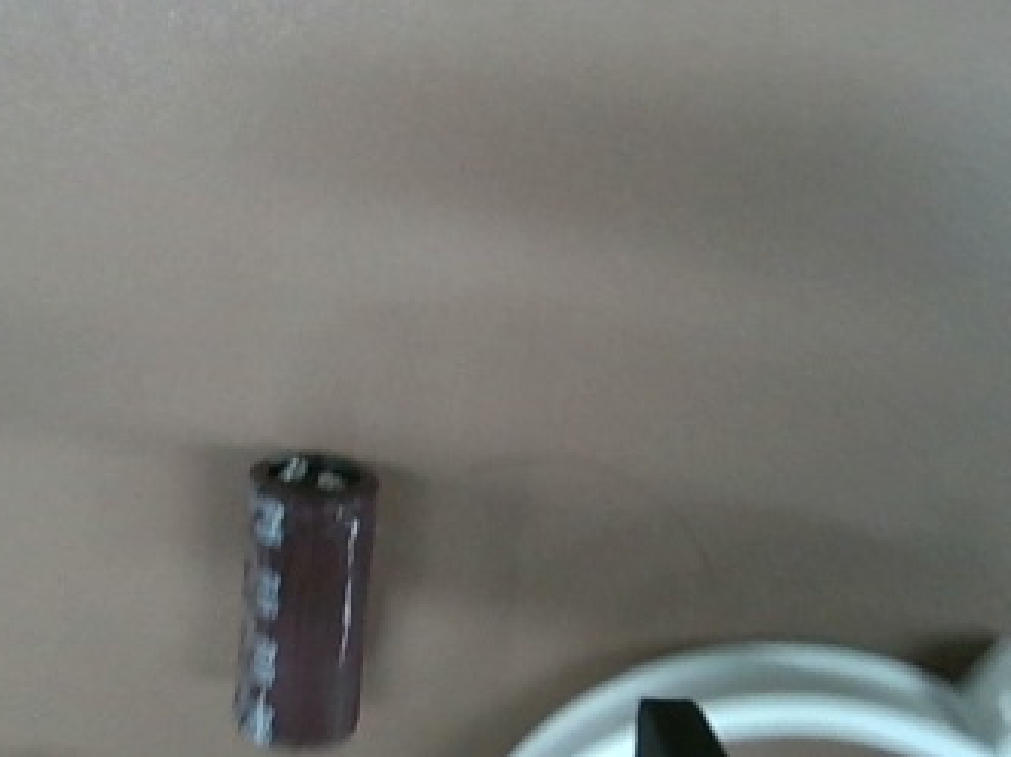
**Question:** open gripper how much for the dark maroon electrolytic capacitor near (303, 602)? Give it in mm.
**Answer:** It measures about 27 mm.

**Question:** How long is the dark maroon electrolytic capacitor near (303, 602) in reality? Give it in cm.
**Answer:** Estimated 6.5 cm.

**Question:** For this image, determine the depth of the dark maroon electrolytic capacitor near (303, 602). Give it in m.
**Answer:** Roughly 0.255 m from the viewpoint.

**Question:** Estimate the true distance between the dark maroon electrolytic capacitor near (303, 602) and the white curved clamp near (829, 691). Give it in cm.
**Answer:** I'd say 12.2 cm.

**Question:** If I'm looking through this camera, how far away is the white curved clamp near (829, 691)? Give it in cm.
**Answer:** About 26.8 cm from the camera.

